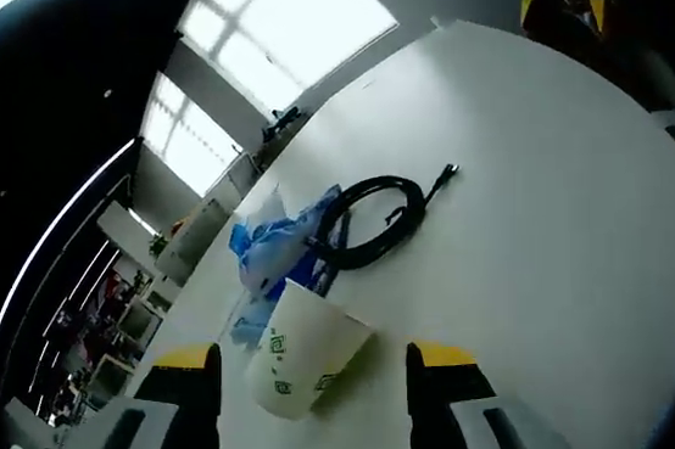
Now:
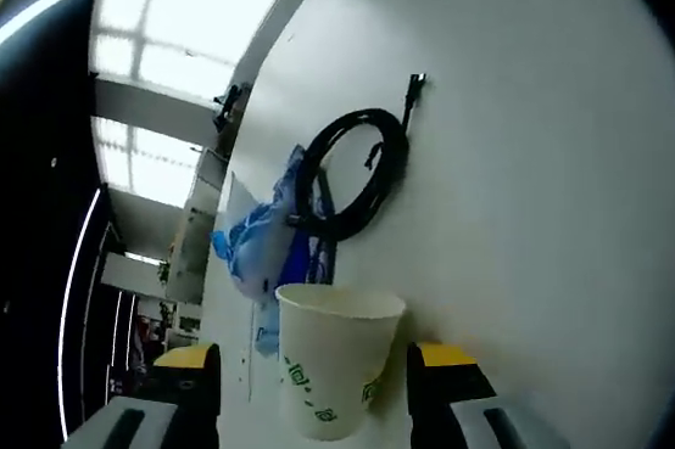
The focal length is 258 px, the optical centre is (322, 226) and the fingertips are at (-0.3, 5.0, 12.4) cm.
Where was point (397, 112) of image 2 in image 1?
[425, 189]
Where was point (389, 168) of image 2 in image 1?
[401, 229]
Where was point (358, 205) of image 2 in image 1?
[367, 247]
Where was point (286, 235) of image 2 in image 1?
[300, 250]
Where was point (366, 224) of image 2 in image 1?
[368, 263]
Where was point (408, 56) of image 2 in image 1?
[460, 141]
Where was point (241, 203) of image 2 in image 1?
[272, 210]
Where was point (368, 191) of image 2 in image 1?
[379, 240]
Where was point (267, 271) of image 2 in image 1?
[271, 272]
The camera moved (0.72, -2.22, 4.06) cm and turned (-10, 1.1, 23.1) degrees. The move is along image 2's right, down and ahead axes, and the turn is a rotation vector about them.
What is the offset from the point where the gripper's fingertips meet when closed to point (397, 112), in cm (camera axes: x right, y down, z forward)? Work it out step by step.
Match in image 1: (425, 189)
Lens distortion: too large to triangulate
Depth ~ 19.5 cm
Right of the camera ~ 6.4 cm
Down from the camera ~ -9.6 cm
From the fingertips = (right, down, depth) - fingertips = (6.4, -9.6, 19.5) - (-0.3, 5.0, 12.4) = (6.7, -14.6, 7.1) cm
Between the fingers? no
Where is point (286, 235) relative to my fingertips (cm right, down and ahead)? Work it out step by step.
Match in image 1: (300, 250)
Lens distortion: small
Without the rotation = (300, 250) rotated by (10, -1.1, -23.1) degrees = (297, 214)
Parallax in y = 214 - 235 = -21 px
Pixels from centre = 214 - 226 = -12 px
Depth = (focal length * move down - pixels from centre * move ahead) / parallax = (258 * (-2.22) - (-12) * 4.06) / (-21) = (-572.76 - (-48.72)) / (-21) = -524.04 / (-21) = 25.0 cm
Right of the camera = (x - centre x) * depth / focal length = (286 - 322) * 25.0 / 258 = -3.5 cm
Down from the camera = (y - centre y) * depth / focal length = (235 - 226) * 25.0 / 258 = 0.9 cm
From the fingertips = (right, down, depth) - fingertips = (-3.5, 0.9, 25.0) - (-0.3, 5.0, 12.4) = (-3.2, -4.1, 12.6) cm
Between the fingers? no
